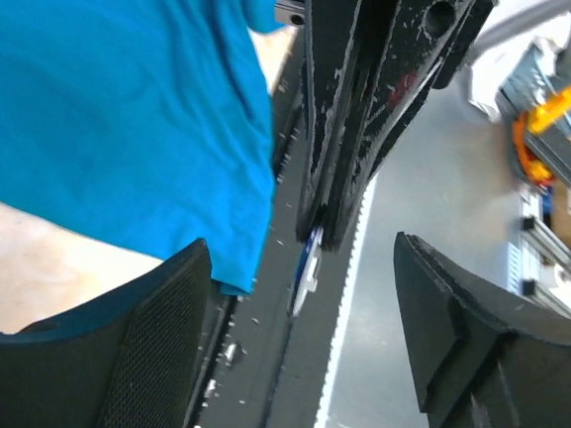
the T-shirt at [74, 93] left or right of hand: Left.
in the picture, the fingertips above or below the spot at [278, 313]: Above.
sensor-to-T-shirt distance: 12.6 inches.
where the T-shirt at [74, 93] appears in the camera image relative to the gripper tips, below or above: Above.
